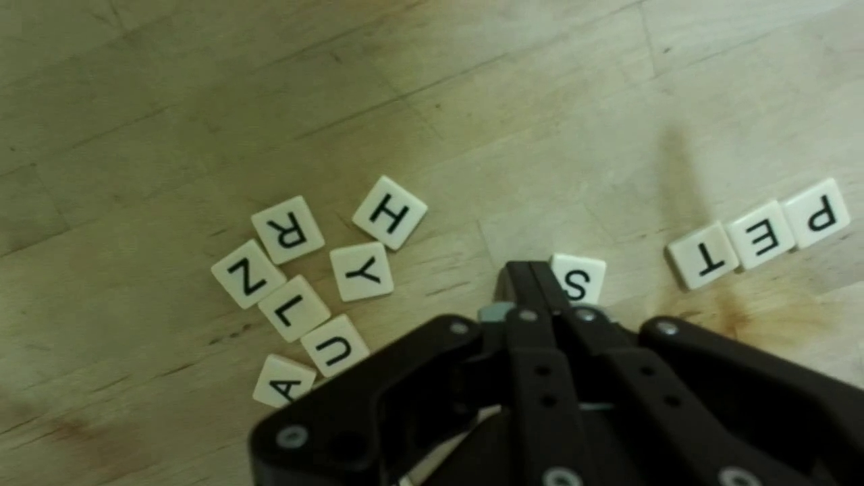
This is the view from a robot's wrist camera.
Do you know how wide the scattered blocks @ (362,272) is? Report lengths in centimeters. To fit around the scattered blocks @ (362,272), the fingers should spread 1.9 cm.
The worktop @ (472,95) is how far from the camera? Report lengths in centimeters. The range from the camera to the worktop @ (472,95) is 15.8 cm.
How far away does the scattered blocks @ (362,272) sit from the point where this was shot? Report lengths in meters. From the lens, the scattered blocks @ (362,272) is about 0.168 m away.
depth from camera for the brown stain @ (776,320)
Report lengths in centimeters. The distance between the lens and the brown stain @ (776,320) is 18.0 cm.
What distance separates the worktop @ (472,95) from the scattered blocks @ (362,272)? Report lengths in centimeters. distance from the worktop @ (472,95) to the scattered blocks @ (362,272) is roughly 6.9 cm
